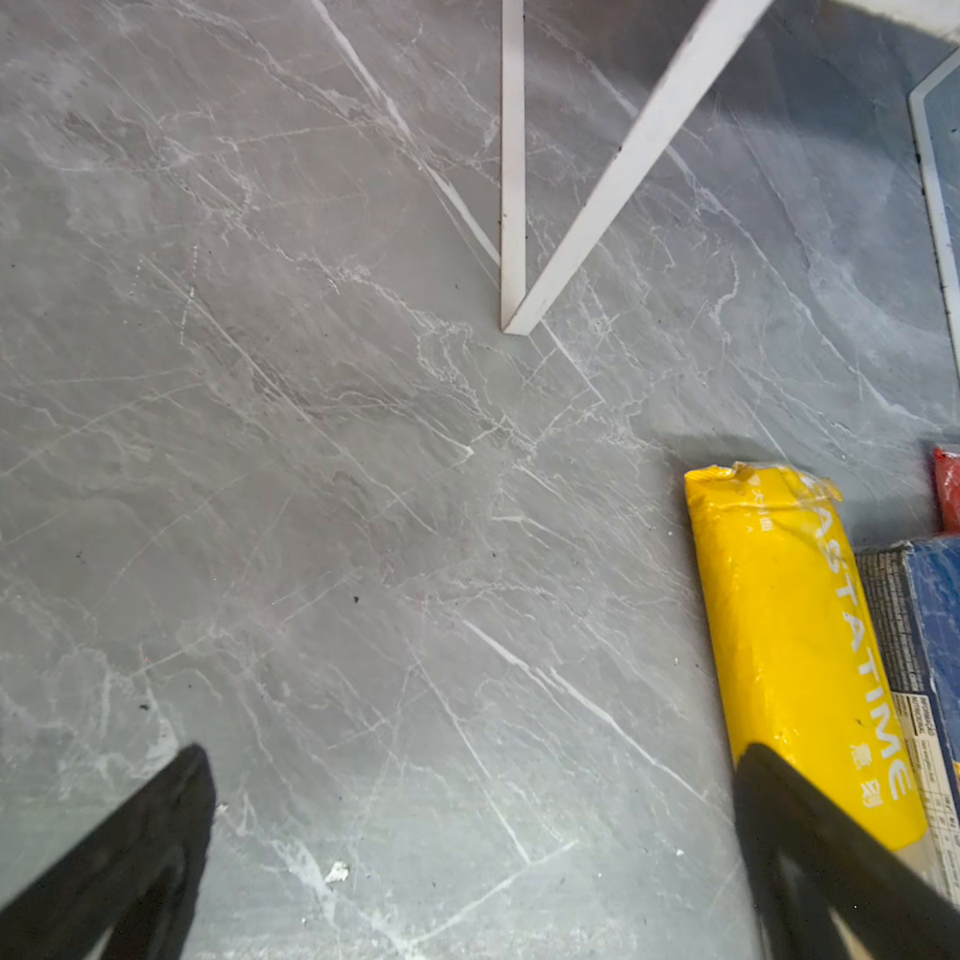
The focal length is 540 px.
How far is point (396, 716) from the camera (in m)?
0.204
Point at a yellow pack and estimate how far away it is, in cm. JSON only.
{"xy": [797, 654], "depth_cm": 21.9}
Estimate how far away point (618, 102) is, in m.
0.295
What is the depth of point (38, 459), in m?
0.192
